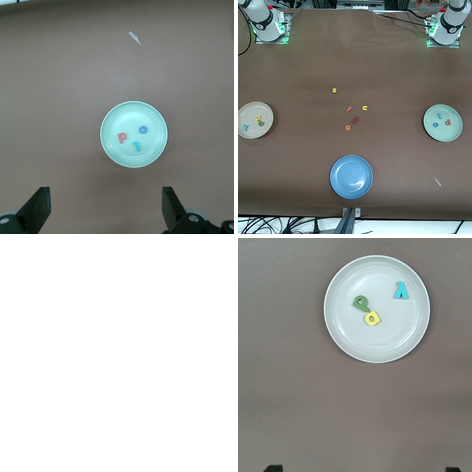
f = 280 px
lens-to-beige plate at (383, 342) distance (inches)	21.7
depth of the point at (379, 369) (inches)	22.4
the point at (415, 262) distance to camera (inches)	20.3
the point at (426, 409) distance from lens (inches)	22.7
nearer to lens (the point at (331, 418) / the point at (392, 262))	point at (392, 262)
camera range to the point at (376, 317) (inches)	21.2
